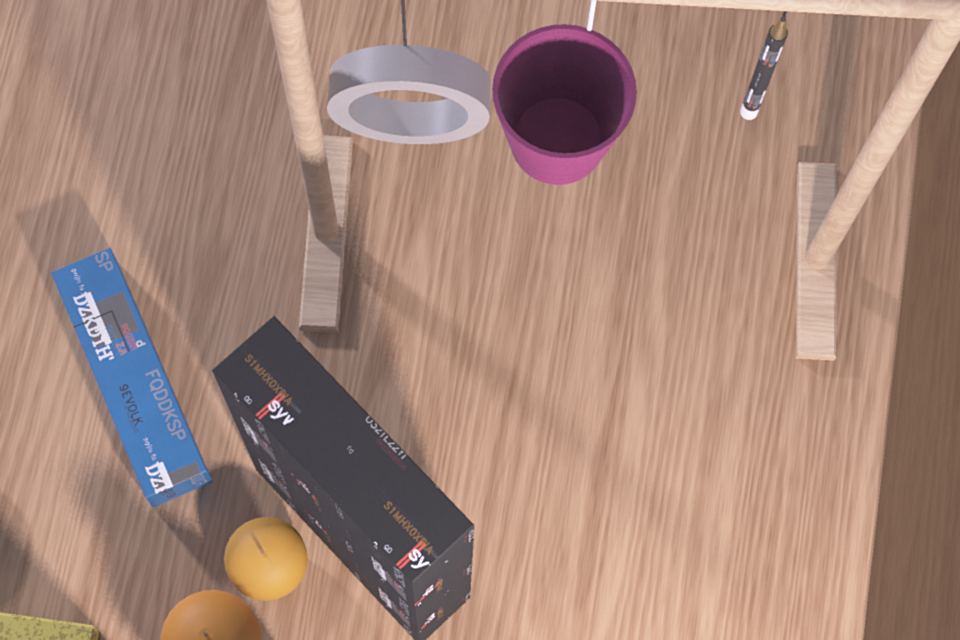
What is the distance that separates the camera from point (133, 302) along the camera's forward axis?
4.943 feet

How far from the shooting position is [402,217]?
1.570 meters

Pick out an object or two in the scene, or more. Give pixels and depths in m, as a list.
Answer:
- marker [764, 69]: 1.204 m
- cup [563, 100]: 1.243 m

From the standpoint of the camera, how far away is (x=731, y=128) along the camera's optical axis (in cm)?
159.6

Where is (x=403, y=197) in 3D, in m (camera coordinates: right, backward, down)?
(-0.061, -1.575, -0.097)

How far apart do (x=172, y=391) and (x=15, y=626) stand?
0.205 meters

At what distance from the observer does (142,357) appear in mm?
1494

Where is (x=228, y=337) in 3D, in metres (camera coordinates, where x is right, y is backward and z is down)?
(-0.195, -1.540, 0.014)

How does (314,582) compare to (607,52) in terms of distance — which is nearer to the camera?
(607,52)

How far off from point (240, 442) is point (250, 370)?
11.76 inches

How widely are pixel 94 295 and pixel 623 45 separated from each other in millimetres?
470

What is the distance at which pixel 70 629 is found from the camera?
144.8 cm

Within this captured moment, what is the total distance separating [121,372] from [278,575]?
19.8 cm

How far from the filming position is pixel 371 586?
143.6cm

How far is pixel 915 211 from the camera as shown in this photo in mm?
2564

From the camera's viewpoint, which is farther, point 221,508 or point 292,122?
point 221,508

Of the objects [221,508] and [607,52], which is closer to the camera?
[607,52]

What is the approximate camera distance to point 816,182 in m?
1.571
